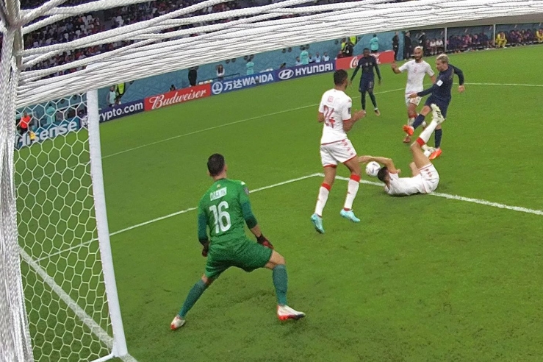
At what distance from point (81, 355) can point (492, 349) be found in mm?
3570

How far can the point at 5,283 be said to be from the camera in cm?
230

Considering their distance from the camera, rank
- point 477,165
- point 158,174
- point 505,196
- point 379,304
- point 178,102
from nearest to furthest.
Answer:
point 379,304 < point 505,196 < point 477,165 < point 158,174 < point 178,102

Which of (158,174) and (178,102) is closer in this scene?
(158,174)

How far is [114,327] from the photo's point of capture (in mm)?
5620

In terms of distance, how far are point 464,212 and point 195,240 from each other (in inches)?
139

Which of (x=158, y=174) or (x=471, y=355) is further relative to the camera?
(x=158, y=174)

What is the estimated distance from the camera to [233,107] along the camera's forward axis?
20.5 meters

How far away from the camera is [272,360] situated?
5113 mm

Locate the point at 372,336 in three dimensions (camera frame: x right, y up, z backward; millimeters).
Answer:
(844, -1291, -5239)

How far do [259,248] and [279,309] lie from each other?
0.59 meters

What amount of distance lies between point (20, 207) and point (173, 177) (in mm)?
3178

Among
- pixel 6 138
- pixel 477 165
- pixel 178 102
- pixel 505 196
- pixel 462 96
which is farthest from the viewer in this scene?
pixel 178 102

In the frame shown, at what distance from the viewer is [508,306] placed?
5373 mm

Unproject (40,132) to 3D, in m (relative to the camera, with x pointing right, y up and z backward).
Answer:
(-3.56, 0.75, -9.87)

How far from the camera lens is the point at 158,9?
91.6 ft

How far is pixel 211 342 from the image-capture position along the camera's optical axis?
5562 millimetres

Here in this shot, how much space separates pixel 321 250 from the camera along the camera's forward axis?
7330 millimetres

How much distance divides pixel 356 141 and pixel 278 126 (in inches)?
141

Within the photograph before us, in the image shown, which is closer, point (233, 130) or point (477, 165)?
point (477, 165)

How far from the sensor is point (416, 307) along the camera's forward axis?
5592 mm

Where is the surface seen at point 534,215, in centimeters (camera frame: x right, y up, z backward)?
(313, -42, -736)

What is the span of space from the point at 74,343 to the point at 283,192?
15.4 ft
